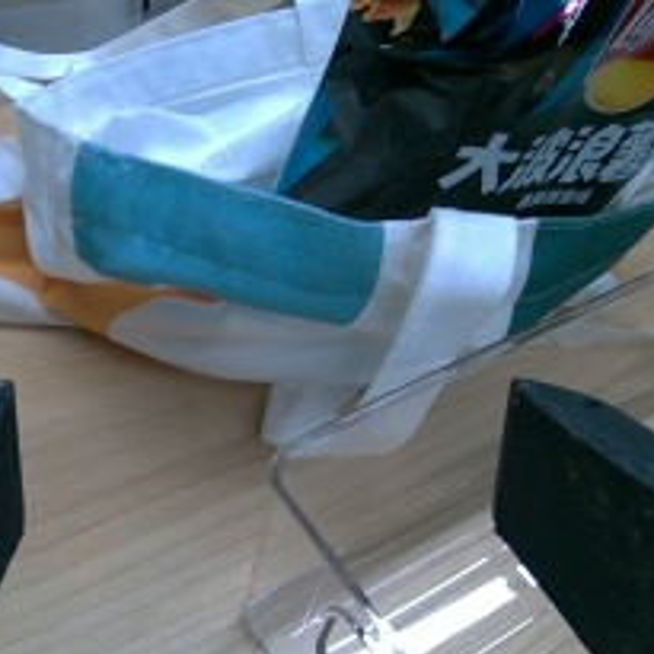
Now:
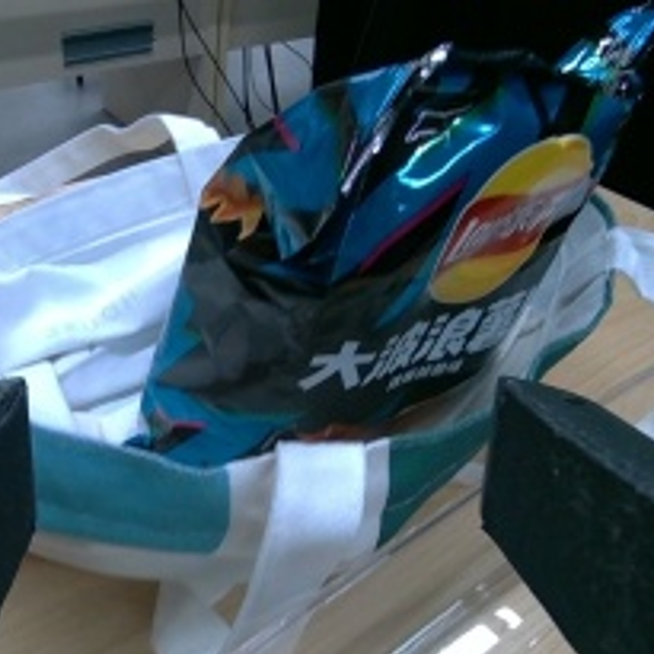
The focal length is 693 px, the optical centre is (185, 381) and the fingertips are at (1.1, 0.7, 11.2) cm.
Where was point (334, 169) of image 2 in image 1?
out of view
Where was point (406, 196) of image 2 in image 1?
out of view
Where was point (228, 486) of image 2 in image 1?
[382, 243]
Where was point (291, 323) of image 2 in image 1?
[447, 106]
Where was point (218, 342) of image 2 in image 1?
[358, 144]
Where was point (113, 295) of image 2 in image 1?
[221, 144]
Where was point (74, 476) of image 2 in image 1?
[233, 229]
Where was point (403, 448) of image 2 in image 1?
[549, 230]
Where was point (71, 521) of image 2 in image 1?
[221, 278]
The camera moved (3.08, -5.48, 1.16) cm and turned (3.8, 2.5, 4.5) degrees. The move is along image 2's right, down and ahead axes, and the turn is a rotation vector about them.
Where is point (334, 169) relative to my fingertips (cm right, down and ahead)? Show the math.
Same point in image 1: out of view, so can't triangulate
Depth by eye ≈ 17.0 cm
Right of the camera = (x − centre x) × depth / focal length = (334 − 185) × 17.0 / 693 = 3.7 cm
Down from the camera = (y − centre y) × depth / focal length = (169 − 381) × 17.0 / 693 = -5.2 cm
From the fingertips = (right, down, depth) − fingertips = (3.7, -5.2, 17.0) − (1.1, 0.7, 11.2) = (2.6, -5.9, 5.8) cm
Between the fingers? no
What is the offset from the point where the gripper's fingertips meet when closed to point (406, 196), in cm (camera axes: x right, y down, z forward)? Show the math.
Same point in image 1: out of view, so can't triangulate
Depth by eye ≈ 17.1 cm
Right of the camera = (x − centre x) × depth / focal length = (406 − 185) × 17.1 / 693 = 5.5 cm
Down from the camera = (y − centre y) × depth / focal length = (196 − 381) × 17.1 / 693 = -4.6 cm
From the fingertips = (right, down, depth) − fingertips = (5.5, -4.6, 17.1) − (1.1, 0.7, 11.2) = (4.4, -5.3, 5.9) cm
Between the fingers? no
